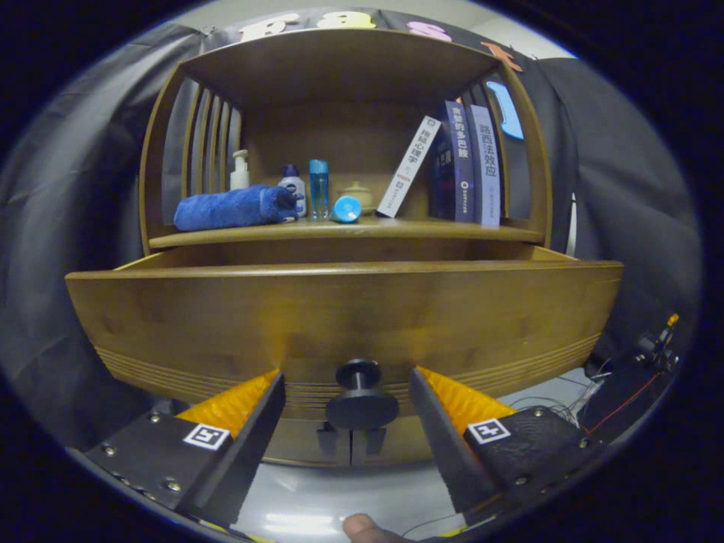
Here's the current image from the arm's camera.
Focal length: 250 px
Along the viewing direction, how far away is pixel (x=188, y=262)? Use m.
0.280
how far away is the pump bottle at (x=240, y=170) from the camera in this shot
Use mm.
436
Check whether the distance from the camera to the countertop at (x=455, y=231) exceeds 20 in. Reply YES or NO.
NO
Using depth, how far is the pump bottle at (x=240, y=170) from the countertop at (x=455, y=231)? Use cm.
44.4
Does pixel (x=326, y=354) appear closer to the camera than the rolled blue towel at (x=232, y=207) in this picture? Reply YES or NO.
YES
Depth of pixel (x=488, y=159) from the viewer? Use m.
0.320
